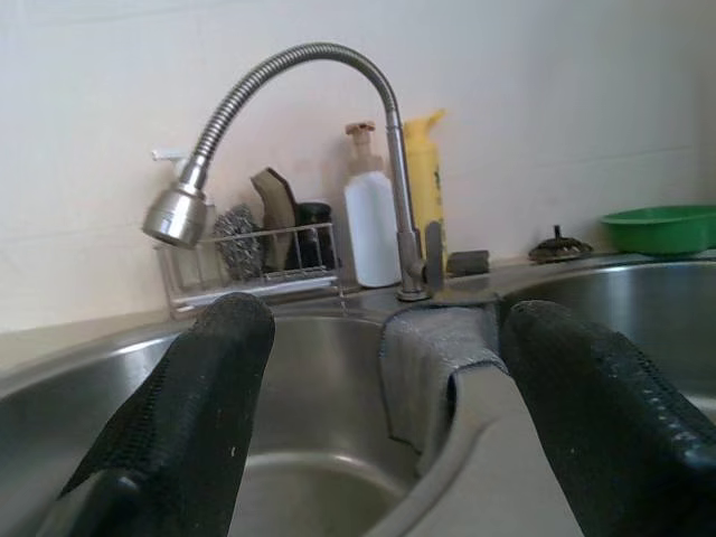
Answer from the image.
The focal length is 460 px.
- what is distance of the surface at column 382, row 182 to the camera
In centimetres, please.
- Depth: 52.3 centimetres.
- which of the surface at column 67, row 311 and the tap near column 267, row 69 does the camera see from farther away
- That would be the surface at column 67, row 311.
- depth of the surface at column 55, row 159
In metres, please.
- 0.552 metres or so.
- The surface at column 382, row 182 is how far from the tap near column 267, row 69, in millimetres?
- I get 189 millimetres.
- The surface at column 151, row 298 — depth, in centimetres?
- The depth is 59.1 centimetres.
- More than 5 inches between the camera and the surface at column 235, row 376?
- No.
